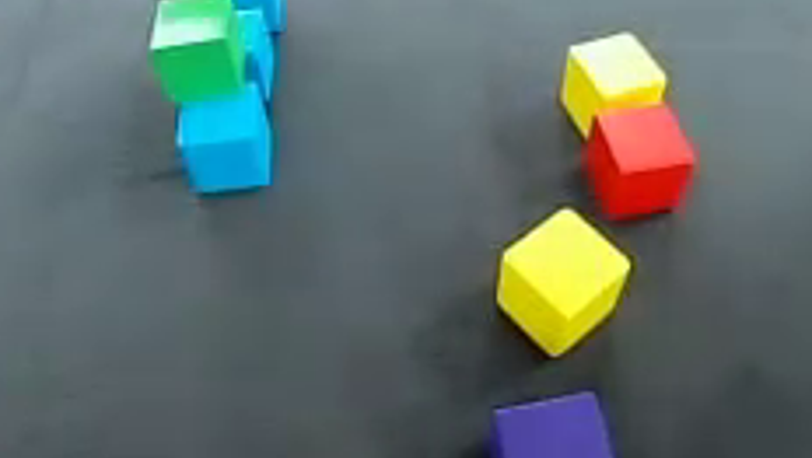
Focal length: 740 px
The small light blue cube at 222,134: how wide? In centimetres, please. about 3.3 cm
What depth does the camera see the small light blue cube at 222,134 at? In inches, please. about 10.4 in
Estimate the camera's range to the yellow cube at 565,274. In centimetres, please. about 22.4 cm
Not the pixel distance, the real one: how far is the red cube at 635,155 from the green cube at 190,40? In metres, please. about 0.163 m
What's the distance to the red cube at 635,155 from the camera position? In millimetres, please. about 247 mm
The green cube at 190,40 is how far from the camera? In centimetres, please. about 25.1 cm
